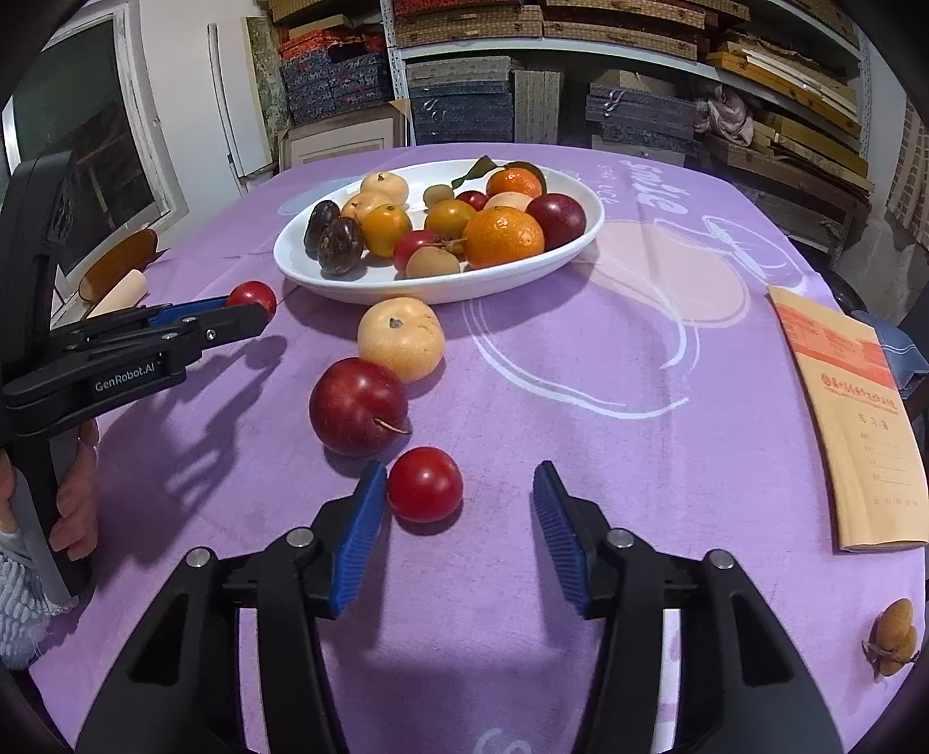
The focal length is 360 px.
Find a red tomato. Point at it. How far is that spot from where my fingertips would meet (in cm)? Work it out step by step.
Where the fingertips would meet: pixel (461, 480), depth ≈ 12.9 cm
Red tomato: pixel (424, 480), depth ≈ 11.5 cm
Forward = object depth - fingertip depth = 11.5 - 12.9 = -1.4 cm
Right of the fingertips ≈ -1.3 cm
Down from the fingertips ≈ -0.4 cm
Distance = √(forward² + right² + down²) = √((-1.4)² + (-1.3)² + (-0.4)²) = 2.0 cm
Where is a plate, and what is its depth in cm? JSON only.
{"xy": [369, 289], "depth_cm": 17.3}
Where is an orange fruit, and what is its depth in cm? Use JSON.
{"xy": [498, 234], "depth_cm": 18.5}
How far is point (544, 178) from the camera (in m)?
0.27
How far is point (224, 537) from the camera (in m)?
0.12
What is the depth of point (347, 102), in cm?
112.9
